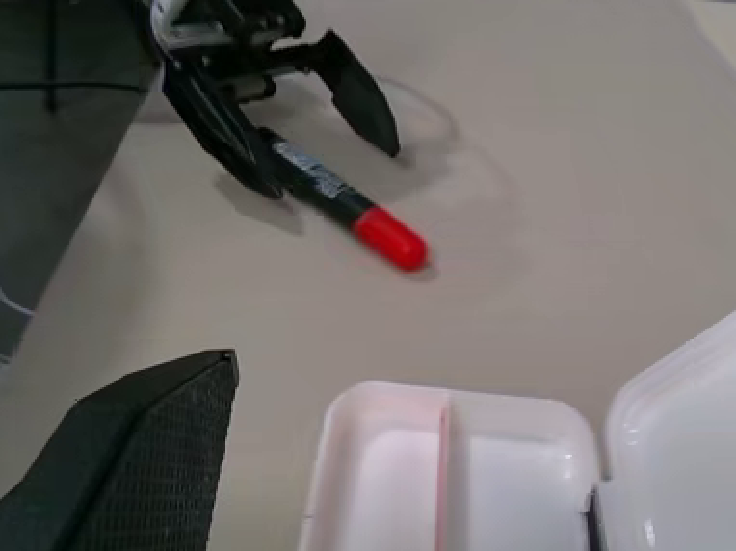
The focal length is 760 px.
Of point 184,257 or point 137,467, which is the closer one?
point 137,467

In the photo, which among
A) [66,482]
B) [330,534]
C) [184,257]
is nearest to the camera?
[66,482]

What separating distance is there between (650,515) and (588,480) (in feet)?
0.127

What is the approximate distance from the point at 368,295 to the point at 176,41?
0.144 meters

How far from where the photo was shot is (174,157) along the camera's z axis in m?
0.394

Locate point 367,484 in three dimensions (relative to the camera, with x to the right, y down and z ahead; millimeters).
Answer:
(0, 70, 252)

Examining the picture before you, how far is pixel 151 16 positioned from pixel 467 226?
172mm

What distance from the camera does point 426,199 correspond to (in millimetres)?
378

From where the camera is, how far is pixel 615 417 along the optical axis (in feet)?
0.805

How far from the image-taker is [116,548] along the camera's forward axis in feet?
0.220

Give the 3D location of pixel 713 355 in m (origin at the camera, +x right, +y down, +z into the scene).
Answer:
(0.100, 0.023, 0.211)

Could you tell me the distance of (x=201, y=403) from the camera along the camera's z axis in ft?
0.297

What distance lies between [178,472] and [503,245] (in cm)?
28.5

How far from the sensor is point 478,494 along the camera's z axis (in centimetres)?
24.9

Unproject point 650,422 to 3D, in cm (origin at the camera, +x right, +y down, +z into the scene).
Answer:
(8.8, 4.6, 22.8)

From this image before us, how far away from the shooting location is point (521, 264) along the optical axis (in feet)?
1.118

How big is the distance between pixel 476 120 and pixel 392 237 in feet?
0.482

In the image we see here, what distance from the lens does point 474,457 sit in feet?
0.855

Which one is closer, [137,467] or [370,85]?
[137,467]

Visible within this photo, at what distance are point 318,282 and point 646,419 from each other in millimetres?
151

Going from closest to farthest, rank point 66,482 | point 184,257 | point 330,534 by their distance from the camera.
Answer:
1. point 66,482
2. point 330,534
3. point 184,257

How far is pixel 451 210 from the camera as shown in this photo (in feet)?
1.218

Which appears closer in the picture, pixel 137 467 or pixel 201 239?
pixel 137 467
